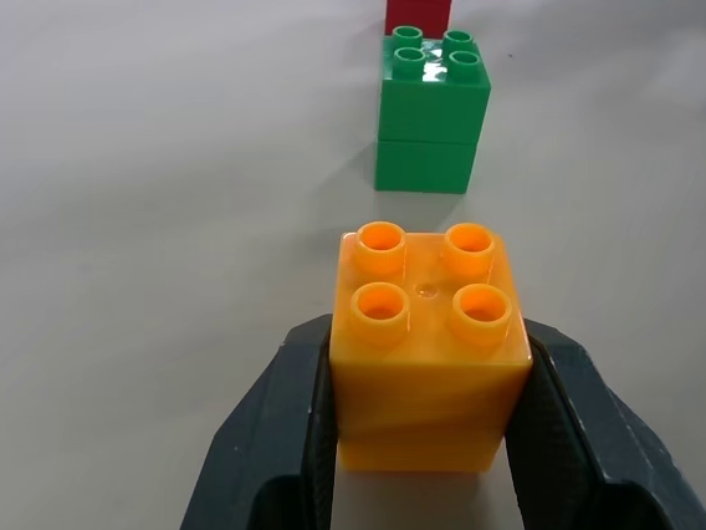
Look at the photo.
I'd like to know the width of the green cube at (433, 111). About 31 mm.
Which of the green cube at (433, 111) and the orange-yellow cube at (429, 350) is the camera farther from? The green cube.
